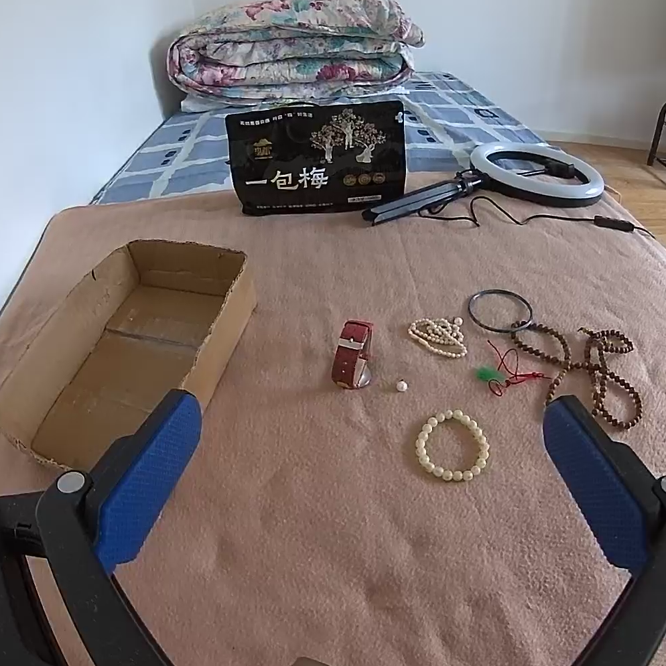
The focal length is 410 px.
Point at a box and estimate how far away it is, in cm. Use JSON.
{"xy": [125, 351], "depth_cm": 35.8}
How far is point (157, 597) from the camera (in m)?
0.19
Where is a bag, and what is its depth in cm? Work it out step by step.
Location: (316, 157)
Endpoints: (228, 163), (405, 153)
Span in the image = sqrt((405 - 228)^2 + (163 - 153)^2) = 177 px
True span ≈ 23.9 cm
Depth = focal length * true span / span in the image = 410 * 23.9 / 177 = 55.4 cm
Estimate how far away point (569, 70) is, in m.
1.61
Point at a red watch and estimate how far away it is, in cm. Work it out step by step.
Location: (352, 355)
Endpoints: (350, 389), (353, 320)
Span in the image = sqrt((353 - 350)^2 + (389 - 320)^2) = 69 px
True span ≈ 5.6 cm
Depth = focal length * true span / span in the image = 410 * 5.6 / 69 = 33.3 cm
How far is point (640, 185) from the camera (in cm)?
149.9
